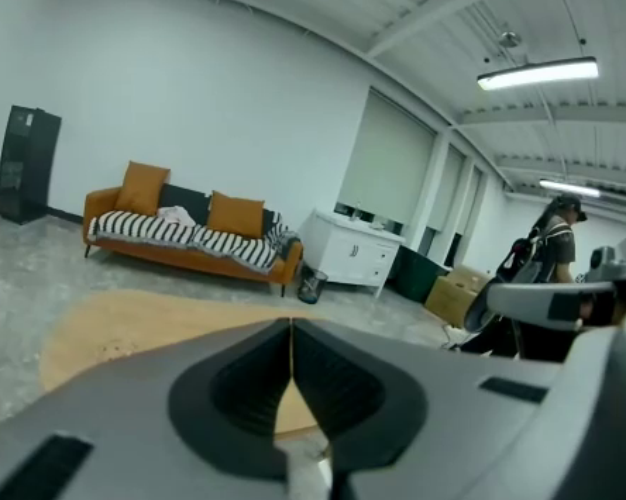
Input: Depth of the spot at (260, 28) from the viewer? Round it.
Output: 143 centimeters, roughly.
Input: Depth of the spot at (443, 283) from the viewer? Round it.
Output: 261 centimeters, roughly.
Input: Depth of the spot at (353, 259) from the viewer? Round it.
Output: 224 centimeters, roughly.
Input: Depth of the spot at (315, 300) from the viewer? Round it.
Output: 198 centimeters, roughly.
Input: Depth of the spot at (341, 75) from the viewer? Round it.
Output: 195 centimeters, roughly.
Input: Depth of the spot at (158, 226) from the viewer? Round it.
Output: 135 centimeters, roughly.
